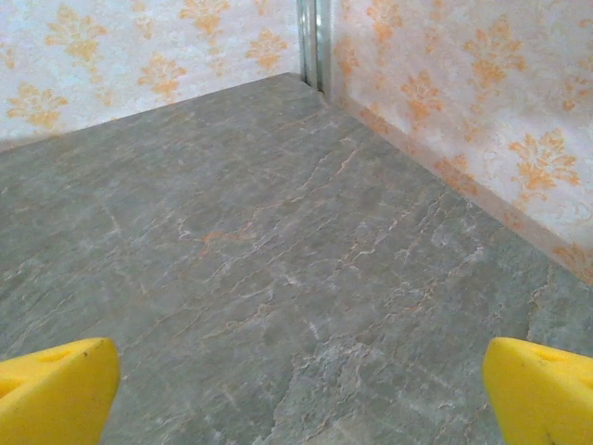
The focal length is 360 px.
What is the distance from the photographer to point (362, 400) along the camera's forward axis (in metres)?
0.195

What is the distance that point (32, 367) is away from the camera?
0.074 meters

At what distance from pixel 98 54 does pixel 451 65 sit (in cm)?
37.5

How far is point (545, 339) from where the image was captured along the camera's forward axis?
0.212m

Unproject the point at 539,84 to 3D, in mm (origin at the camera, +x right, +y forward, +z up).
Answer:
(175, 263, 99)

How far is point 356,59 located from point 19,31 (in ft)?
1.198

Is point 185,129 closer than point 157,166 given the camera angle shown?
No

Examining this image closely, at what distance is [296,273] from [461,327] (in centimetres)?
11.2

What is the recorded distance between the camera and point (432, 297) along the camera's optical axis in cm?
23.9

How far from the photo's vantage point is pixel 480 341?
0.702 ft

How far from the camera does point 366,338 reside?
0.722 ft

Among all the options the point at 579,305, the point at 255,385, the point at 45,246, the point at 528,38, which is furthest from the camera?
the point at 45,246

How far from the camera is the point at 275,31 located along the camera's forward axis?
482 mm

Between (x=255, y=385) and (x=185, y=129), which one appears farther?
(x=185, y=129)

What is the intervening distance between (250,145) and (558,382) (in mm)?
351

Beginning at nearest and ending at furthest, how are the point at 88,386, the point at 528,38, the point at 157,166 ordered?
1. the point at 88,386
2. the point at 528,38
3. the point at 157,166

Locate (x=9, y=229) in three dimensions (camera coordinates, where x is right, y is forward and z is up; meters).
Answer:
(-0.253, 0.312, -0.009)

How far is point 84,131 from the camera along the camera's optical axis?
434 millimetres

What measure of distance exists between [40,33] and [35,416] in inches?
17.21

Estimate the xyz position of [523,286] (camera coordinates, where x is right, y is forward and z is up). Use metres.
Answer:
(0.149, 0.240, -0.044)

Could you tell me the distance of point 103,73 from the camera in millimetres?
417

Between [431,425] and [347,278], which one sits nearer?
[431,425]

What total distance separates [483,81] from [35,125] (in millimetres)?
475
